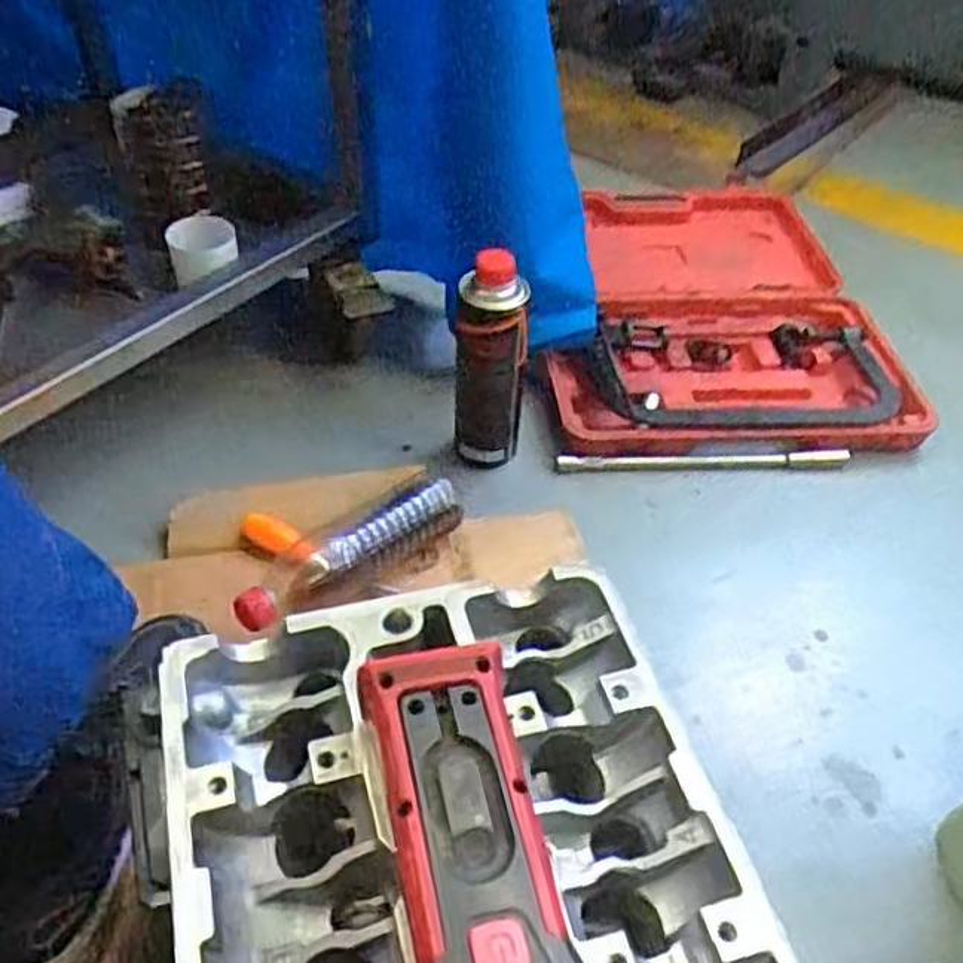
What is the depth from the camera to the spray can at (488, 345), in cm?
85.1
